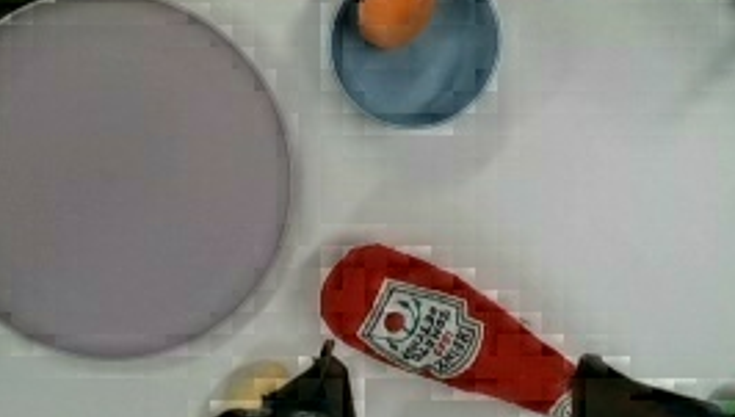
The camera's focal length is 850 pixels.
**From where this photo was taken, how far away is the orange ball (centimetres)? Roughly is fine. Number only. Answer "N/A" if you can't see it.**
57

**How far from the camera would you say the spot at pixel <498, 296> is (centimetres)? Roughly is fine. Number only.**
60

**is the spot at pixel <562, 288> further away than 100 cm from cam
(yes/no)**
No

**What's the distance to the blue bowl from the camera position (centimetres)? Roughly is fine. Number only. Answer "N/A" if you can't see it.**
58

**What's the camera's distance to the Ketchup located at <440, 335> (centimetres)? Roughly is fine. Number only. Answer "N/A" if you can't see it.**
55

